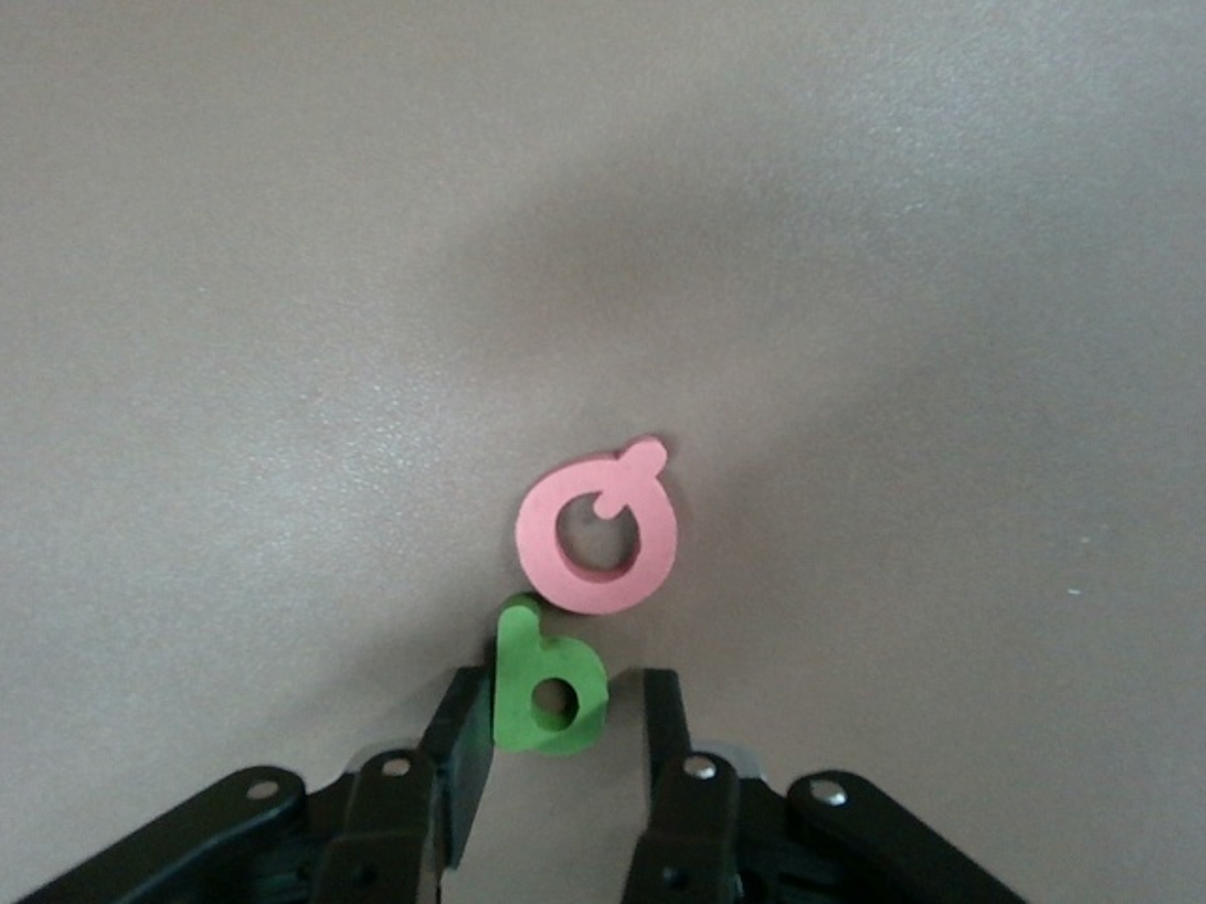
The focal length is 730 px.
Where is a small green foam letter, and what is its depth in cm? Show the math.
Pixel: (534, 660)
Endpoints: (496, 673), (605, 678)
Span in the image = √((605 - 496)² + (678 - 673)²) = 109 px
True span ≈ 2.3 cm
Depth = focal length × true span / span in the image = 730 × 2.3 / 109 = 15.4 cm
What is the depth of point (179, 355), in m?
0.151
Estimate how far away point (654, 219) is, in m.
0.148
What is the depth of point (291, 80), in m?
0.144
